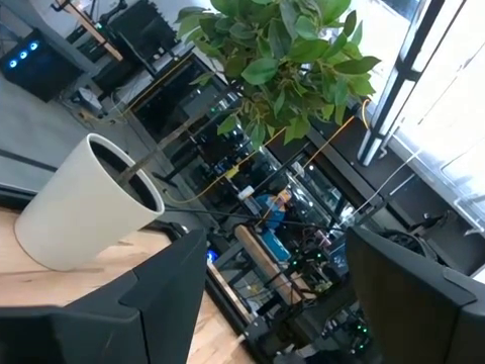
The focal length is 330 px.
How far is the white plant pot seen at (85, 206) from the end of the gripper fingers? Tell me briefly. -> Right now, the white plant pot seen at (85, 206) is 12.6 inches from the gripper tips.
